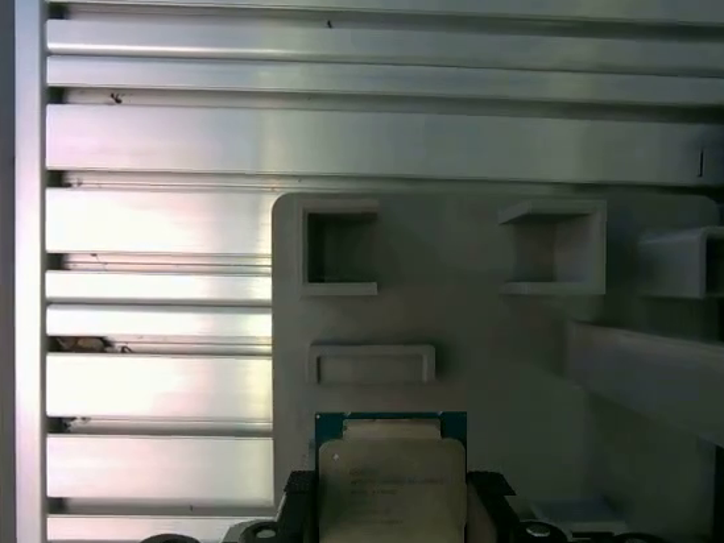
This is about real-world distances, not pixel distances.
How distant is point (x=569, y=136) from point (x=449, y=403)?
143 millimetres

How distant is point (x=12, y=146) from point (x=638, y=421)?
332 millimetres

How distant is point (x=570, y=468) from point (x=249, y=269)?
183 millimetres

Give me the range from the camera to point (x=249, y=269).
252 millimetres

please estimate depth for point (x=12, y=146)
251 millimetres

Where along the depth axis is point (x=569, y=136), counting from the camera?
258 millimetres

What's the camera's distance to point (x=310, y=116)?
254 millimetres

